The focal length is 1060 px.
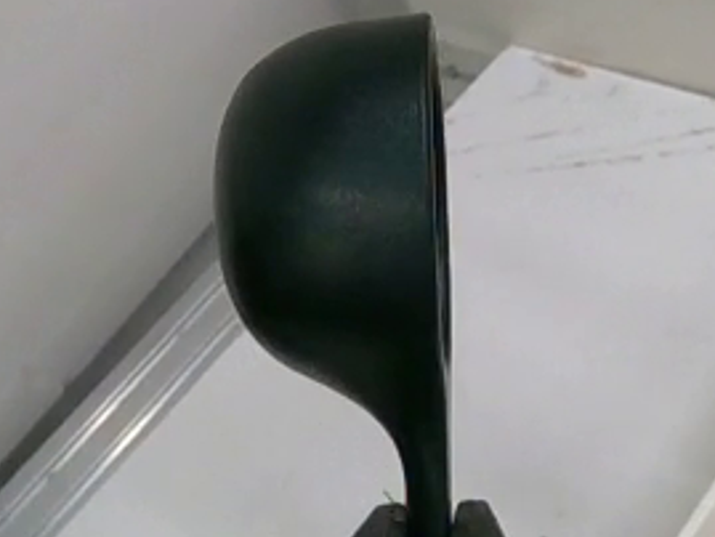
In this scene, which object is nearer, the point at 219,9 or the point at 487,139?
the point at 487,139

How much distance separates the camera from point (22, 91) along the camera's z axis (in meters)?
0.68

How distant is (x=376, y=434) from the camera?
57.9 centimetres

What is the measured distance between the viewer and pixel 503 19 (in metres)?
0.76

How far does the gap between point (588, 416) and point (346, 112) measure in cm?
44.4

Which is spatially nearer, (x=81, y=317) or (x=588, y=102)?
(x=588, y=102)

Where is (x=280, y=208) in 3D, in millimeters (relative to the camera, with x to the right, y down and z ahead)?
(-8, -6, 122)

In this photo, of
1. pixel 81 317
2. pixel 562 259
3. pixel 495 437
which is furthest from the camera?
pixel 81 317

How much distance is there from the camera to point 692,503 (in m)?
0.49

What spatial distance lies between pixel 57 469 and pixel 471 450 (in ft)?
0.89

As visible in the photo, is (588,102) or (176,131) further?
(176,131)

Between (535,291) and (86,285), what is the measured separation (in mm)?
325

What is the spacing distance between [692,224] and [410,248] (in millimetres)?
520

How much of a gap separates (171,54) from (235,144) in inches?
25.56

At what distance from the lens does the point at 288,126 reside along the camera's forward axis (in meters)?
0.12

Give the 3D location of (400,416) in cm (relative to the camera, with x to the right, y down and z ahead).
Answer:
(0.5, 1.8, 12.7)

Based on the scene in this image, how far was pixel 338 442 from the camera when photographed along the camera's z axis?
0.58 meters

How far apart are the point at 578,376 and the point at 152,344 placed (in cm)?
29.3

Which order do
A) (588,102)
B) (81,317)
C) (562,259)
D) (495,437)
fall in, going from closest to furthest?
1. (495,437)
2. (562,259)
3. (588,102)
4. (81,317)

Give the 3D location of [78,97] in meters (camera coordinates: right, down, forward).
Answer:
(-0.175, -0.107, 0.707)

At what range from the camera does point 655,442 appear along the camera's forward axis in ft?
1.70

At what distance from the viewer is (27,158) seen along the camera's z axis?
0.69 metres

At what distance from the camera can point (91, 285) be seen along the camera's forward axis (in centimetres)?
76.0
